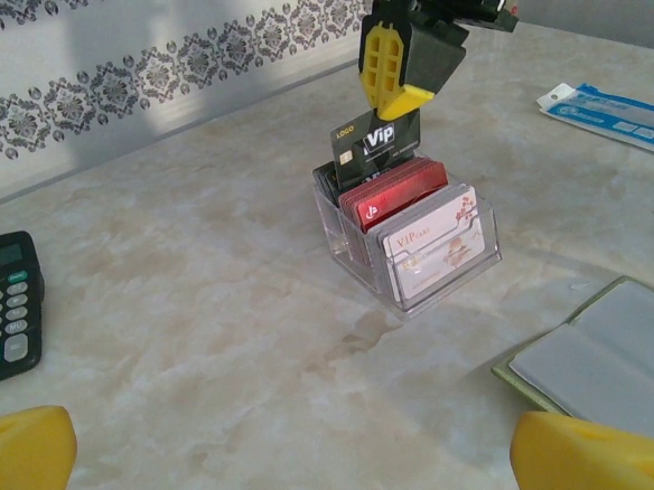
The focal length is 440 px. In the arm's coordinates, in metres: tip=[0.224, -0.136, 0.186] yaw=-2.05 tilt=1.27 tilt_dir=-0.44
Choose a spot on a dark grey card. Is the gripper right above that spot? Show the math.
Dark grey card: at (376, 151)
Going straight down, the gripper lands: below the image
Gap right in the image ≈ 0.057 m
Gap up in the image ≈ 0.276 m
Image right, in the arm's axes = (cos(yaw), sin(yaw)) = (cos(-2.05), sin(-2.05)) = (-0.461, -0.887)
Image up, in the arm's axes = (-sin(yaw), cos(yaw)) = (0.887, -0.461)
Move = gap right * image right + gap up * image up = 0.057 * (-0.461, -0.887) + 0.276 * (0.887, -0.461) = (0.219, -0.178) m
New position = tip + move = (0.224, -0.136) + (0.219, -0.178) = (0.443, -0.314) m
Length of the move = sqrt(0.219^2 + (-0.178)^2) = 0.282 m
Lined up (within 0.02 m)? 0.282 >= 0.02, so no
